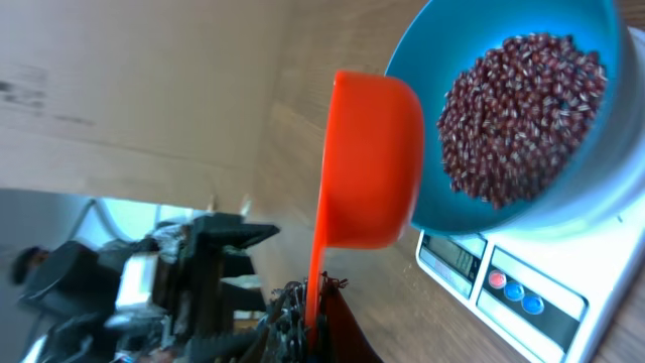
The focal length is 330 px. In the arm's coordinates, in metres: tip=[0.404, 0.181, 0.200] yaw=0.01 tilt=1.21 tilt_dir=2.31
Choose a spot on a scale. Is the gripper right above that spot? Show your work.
Scale: at (540, 283)
Going straight down, the gripper lands at: (613, 300)
Offset right in the picture ≈ -0.037 m
Offset up in the picture ≈ 0.009 m
Picture right, in the arm's axes = (cos(yaw), sin(yaw)) = (cos(0.01), sin(0.01)) = (1.000, 0.010)
Picture up, in the arm's axes = (-sin(yaw), cos(yaw)) = (-0.010, 1.000)
Move = offset right × picture right + offset up × picture up = -0.037 × (1.000, 0.010) + 0.009 × (-0.010, 1.000) = (-0.037, 0.009) m
New position = tip + move = (0.404, 0.181) + (-0.037, 0.009) = (0.367, 0.190) m
Distance to move = √((-0.037)² + 0.009²) = 0.038 m
Lined up (within 0.02 m)? 0.038 ≥ 0.02, so no
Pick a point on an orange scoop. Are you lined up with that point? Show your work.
Orange scoop: at (373, 159)
Going straight down, the gripper lands at: (613, 300)
Offset right in the picture ≈ 0.021 m, after correcting for the viewing angle (in raw pixels, the point is left of the landing spot)
Offset up in the picture ≈ 0.038 m
Picture right, in the arm's axes = (cos(yaw), sin(yaw)) = (cos(0.01), sin(0.01)) = (1.000, 0.010)
Picture up, in the arm's axes = (-sin(yaw), cos(yaw)) = (-0.010, 1.000)
Move = offset right × picture right + offset up × picture up = 0.021 × (1.000, 0.010) + 0.038 × (-0.010, 1.000) = (0.021, 0.038) m
New position = tip + move = (0.404, 0.181) + (0.021, 0.038) = (0.425, 0.219) m
Distance to move = √(0.021² + 0.038²) = 0.043 m
Lined up (within 0.02 m)? 0.043 ≥ 0.02, so no
